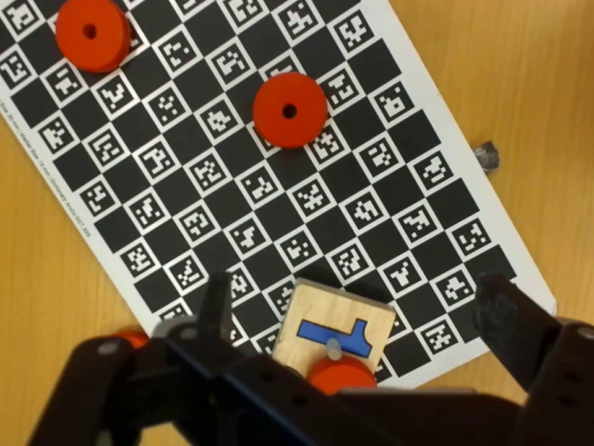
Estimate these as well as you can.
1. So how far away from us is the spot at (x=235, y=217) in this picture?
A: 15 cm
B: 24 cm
B
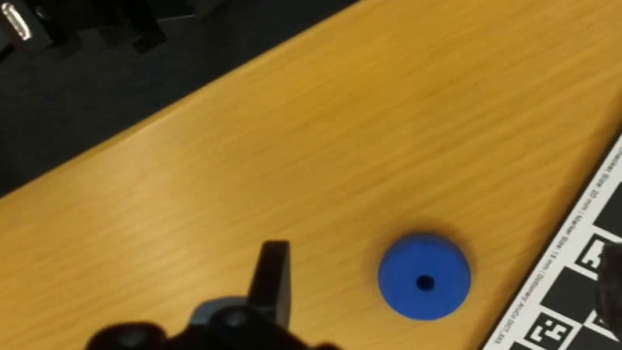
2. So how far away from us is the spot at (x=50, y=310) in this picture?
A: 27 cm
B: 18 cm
A
